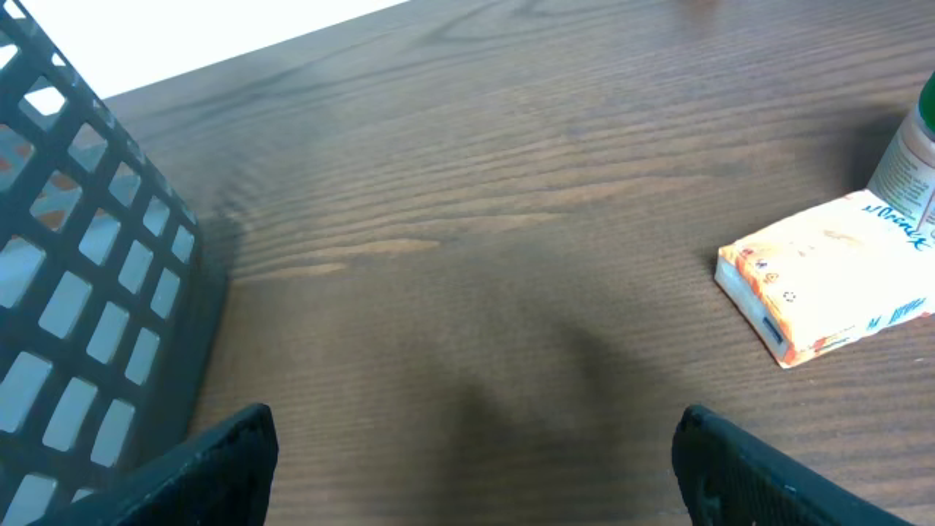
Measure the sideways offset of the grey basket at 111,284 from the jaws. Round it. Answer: left by 6 in
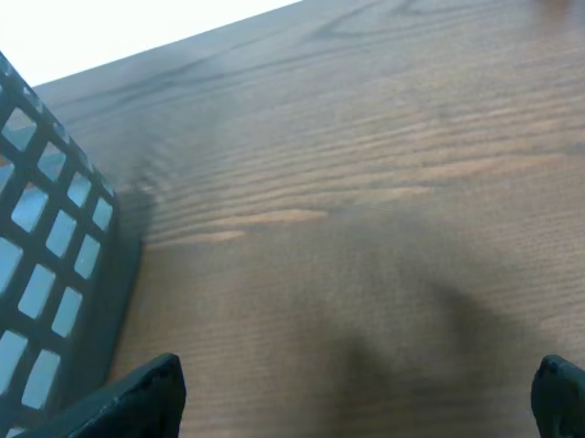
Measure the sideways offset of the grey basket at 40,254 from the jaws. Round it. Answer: left by 6 in
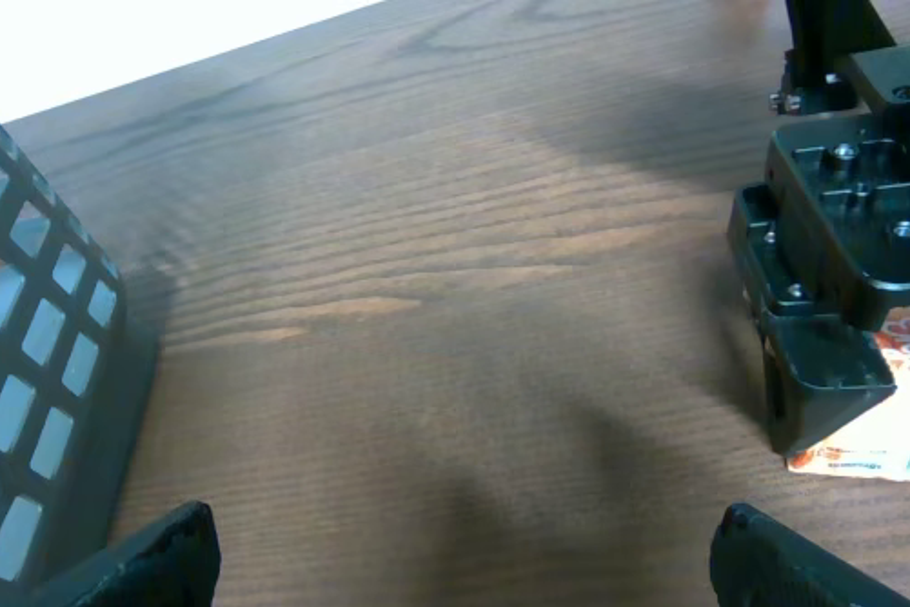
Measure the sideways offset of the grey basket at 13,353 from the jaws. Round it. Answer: left by 6 in
